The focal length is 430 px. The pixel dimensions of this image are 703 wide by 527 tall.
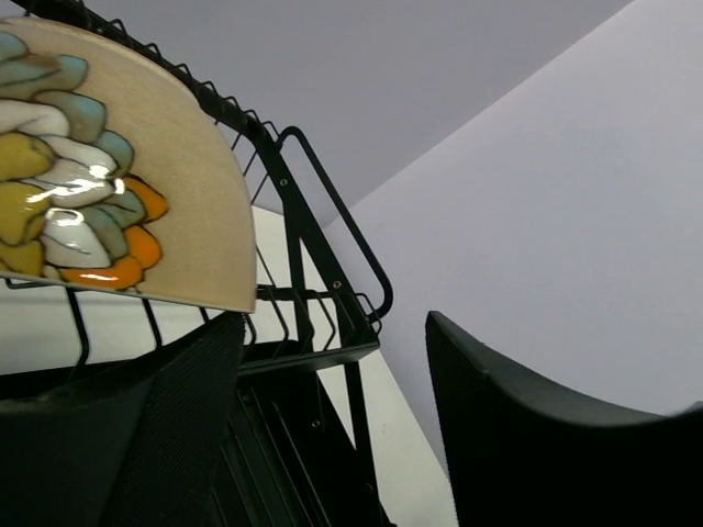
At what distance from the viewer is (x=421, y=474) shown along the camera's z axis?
0.59 metres

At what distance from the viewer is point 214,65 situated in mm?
396

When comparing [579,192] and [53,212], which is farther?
[579,192]

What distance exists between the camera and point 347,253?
2.647ft

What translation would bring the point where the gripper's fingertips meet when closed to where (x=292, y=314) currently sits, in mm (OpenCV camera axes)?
(-67, 44, 398)

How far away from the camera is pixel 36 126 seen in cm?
8.1

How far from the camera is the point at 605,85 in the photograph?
65.4cm

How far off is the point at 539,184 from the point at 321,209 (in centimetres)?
36.2

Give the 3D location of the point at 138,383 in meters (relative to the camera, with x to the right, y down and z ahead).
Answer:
(-0.040, 0.022, 0.081)

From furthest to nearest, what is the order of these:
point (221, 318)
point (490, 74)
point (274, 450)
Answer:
1. point (490, 74)
2. point (274, 450)
3. point (221, 318)

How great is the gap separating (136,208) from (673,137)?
2.465 feet

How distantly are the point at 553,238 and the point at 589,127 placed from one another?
180mm

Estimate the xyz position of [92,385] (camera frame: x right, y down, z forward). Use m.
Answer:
(-0.049, 0.023, 0.081)

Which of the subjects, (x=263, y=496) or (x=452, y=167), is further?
(x=452, y=167)

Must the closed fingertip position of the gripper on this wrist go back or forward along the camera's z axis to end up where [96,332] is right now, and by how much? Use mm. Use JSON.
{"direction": "forward", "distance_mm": 154}

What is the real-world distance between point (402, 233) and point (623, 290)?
35.0 cm

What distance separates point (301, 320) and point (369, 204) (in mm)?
504

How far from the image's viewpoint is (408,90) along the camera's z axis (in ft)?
1.89

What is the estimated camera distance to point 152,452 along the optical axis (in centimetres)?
8.1

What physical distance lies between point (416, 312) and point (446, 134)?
1.017 ft

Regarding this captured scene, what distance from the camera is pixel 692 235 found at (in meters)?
0.59

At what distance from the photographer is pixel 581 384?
631 millimetres

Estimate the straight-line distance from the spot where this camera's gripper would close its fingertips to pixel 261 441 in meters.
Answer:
0.22

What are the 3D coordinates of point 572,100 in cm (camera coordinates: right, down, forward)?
(35.1, -26.2, 67.1)

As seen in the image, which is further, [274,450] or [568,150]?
[568,150]

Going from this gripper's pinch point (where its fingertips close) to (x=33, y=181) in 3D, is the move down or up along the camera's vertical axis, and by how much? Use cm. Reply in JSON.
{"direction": "up", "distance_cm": 3.3}

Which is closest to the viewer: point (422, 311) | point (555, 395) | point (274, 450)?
point (555, 395)
